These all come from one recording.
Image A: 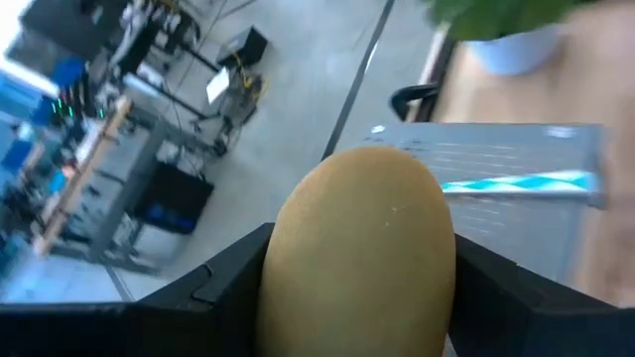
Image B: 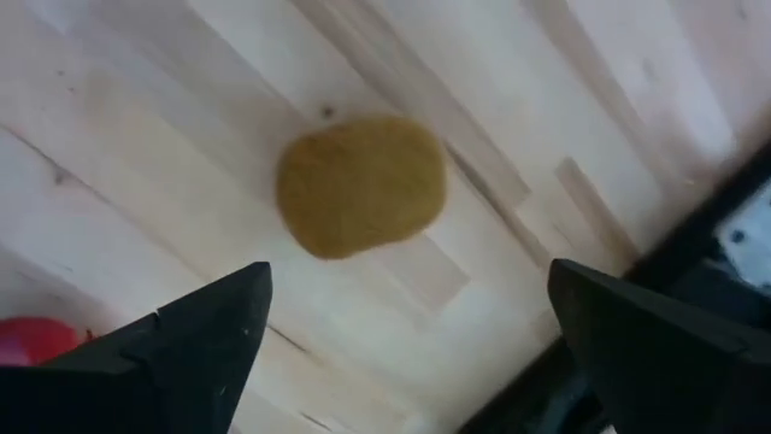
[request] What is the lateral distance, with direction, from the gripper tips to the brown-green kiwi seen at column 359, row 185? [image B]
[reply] left: 0.019 metres
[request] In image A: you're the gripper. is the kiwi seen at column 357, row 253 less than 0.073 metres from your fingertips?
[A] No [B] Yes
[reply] B
